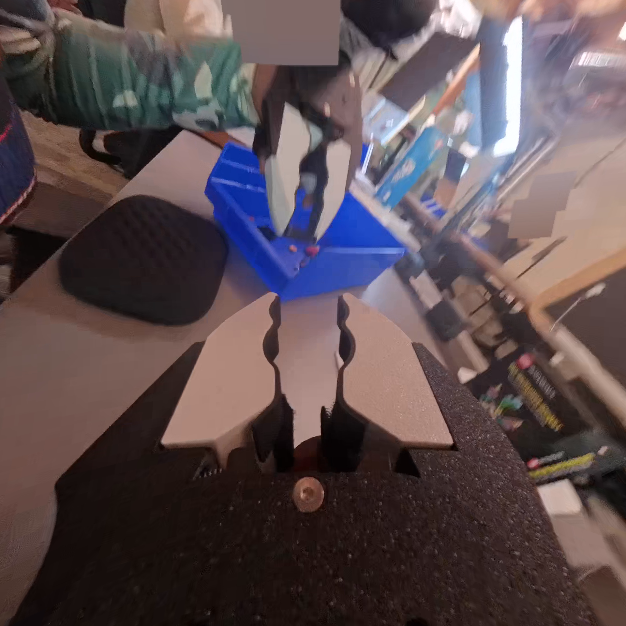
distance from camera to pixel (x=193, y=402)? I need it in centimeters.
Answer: 7.2 centimeters
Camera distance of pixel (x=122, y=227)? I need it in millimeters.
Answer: 265 millimeters
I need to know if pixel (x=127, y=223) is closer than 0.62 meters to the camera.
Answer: yep
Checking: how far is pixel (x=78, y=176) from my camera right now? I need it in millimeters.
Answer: 1319 millimeters
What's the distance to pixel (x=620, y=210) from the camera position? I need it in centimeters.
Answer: 355.4 centimeters
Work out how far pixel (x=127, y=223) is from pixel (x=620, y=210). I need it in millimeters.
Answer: 5602 millimeters
